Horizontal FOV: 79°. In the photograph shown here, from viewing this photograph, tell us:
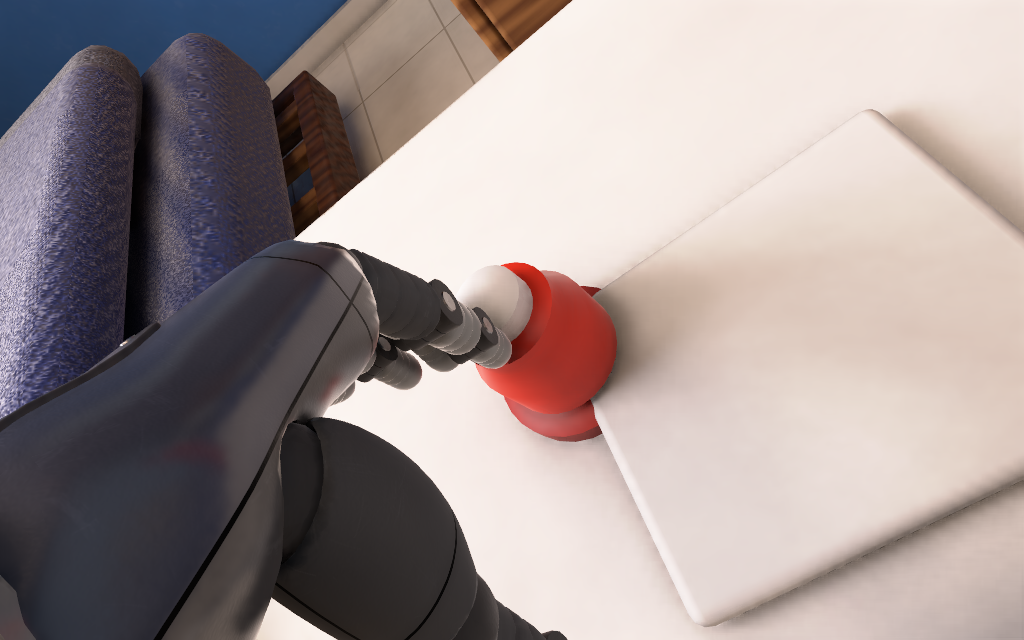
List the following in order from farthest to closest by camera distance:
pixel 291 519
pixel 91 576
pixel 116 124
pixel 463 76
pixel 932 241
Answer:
pixel 463 76 > pixel 116 124 > pixel 932 241 > pixel 291 519 > pixel 91 576

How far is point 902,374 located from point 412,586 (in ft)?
0.589

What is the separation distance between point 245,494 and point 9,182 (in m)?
1.389

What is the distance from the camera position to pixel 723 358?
0.782 ft

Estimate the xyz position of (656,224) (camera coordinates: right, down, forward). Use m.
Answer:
(0.069, -0.045, 0.296)

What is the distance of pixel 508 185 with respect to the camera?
0.361 metres

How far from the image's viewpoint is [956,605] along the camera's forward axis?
18.7cm

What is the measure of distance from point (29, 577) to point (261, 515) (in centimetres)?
2.5

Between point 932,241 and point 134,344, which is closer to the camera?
point 134,344

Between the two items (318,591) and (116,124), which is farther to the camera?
(116,124)

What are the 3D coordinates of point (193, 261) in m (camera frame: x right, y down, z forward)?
(-0.511, -0.094, 1.000)

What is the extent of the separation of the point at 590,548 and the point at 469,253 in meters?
0.176

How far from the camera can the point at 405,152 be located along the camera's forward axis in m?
0.428

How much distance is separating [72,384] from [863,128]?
26.6 centimetres

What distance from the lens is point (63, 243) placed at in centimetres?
91.3

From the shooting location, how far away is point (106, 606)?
0.063 metres

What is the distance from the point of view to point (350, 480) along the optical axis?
95mm

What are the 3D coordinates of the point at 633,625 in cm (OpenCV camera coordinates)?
(4.6, 11.5, 23.4)

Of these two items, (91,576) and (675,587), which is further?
(675,587)

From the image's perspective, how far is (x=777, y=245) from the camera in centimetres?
24.4

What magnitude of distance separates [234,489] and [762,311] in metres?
0.207

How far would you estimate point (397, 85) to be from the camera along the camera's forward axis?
1.833m

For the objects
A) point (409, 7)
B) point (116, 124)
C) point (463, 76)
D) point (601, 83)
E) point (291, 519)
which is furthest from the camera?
point (409, 7)
